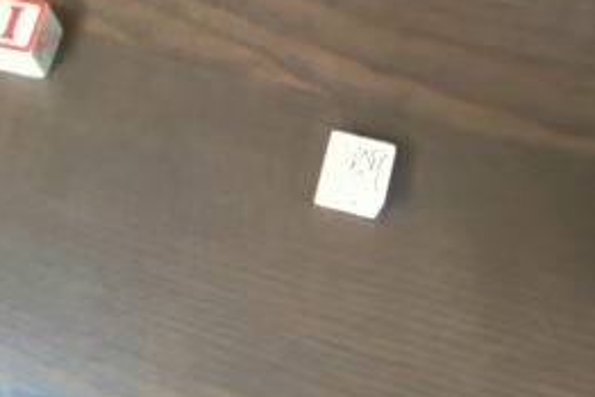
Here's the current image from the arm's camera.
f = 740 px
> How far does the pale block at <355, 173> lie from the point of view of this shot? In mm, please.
Roughly 335 mm
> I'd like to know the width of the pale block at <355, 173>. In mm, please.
Roughly 31 mm
